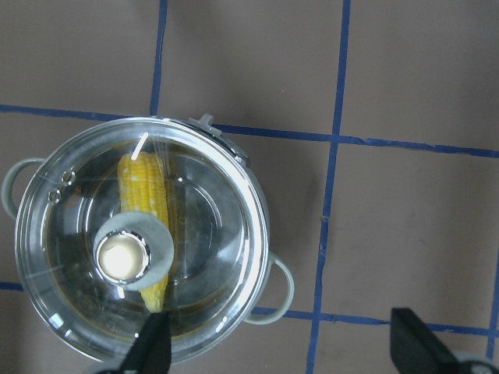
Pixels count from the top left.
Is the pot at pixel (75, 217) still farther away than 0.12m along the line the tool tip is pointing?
yes
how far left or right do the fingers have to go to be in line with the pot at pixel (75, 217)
0.20m left
